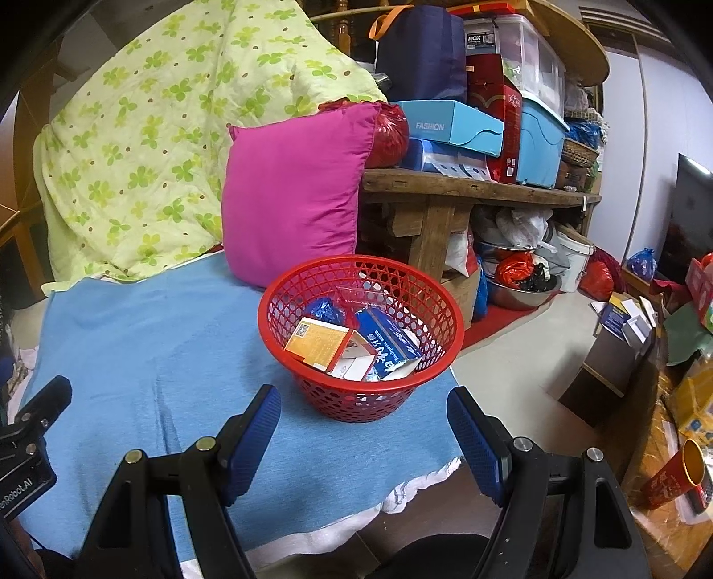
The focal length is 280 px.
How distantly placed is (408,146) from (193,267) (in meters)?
0.687

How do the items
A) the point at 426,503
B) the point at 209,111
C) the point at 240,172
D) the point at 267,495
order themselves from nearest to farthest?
the point at 267,495 < the point at 426,503 < the point at 240,172 < the point at 209,111

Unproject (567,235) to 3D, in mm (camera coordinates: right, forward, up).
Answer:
(1313, 1321, 501)

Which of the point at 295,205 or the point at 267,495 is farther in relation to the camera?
the point at 295,205

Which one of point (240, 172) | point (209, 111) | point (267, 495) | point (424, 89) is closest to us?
point (267, 495)

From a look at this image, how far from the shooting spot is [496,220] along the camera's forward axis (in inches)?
42.27

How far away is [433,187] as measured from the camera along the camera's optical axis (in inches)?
20.46

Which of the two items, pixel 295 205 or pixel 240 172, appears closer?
pixel 295 205

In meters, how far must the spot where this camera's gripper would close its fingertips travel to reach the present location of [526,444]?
0.079

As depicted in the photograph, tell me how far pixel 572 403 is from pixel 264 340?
103.0cm

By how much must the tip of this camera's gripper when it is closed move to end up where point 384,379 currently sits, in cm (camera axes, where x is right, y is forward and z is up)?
(2.6, 17.8, -3.8)

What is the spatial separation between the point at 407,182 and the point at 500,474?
1.701ft

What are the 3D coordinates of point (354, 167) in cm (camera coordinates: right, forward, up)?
(-0.9, 37.6, 22.5)

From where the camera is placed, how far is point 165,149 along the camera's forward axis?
718 millimetres

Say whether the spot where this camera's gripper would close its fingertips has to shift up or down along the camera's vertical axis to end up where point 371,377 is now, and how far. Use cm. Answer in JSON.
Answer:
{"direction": "down", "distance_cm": 3.4}

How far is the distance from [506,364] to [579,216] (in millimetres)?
1442

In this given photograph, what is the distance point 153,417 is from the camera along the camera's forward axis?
299 millimetres

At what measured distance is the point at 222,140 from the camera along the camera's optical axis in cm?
69.0

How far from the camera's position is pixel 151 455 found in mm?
251

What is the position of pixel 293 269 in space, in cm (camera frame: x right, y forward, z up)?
(-9.1, 36.4, 6.2)

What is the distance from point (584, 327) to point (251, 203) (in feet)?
5.303

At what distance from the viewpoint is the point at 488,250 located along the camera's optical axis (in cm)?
117.8

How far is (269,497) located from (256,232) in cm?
43.4

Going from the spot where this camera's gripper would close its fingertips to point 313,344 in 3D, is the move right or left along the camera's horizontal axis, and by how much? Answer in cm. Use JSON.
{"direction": "left", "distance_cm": 4.8}

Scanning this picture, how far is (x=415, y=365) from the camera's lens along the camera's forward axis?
0.326 m

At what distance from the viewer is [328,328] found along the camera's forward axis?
0.269 meters
